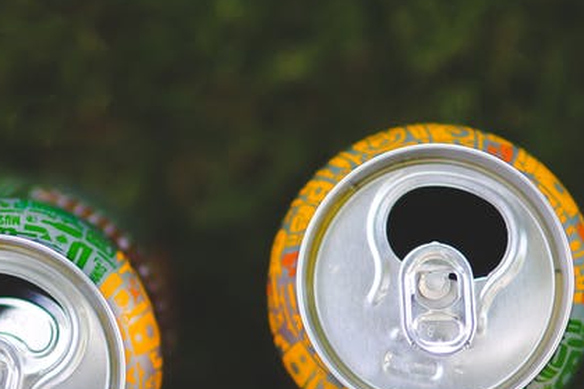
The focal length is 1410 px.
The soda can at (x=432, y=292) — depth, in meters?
Roughly 0.268 m

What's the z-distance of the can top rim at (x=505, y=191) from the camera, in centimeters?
Roughly 27.7 cm

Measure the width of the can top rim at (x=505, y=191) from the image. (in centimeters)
Roughly 5.4 cm

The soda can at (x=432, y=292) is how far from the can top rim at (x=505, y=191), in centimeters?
Roughly 2.8 cm

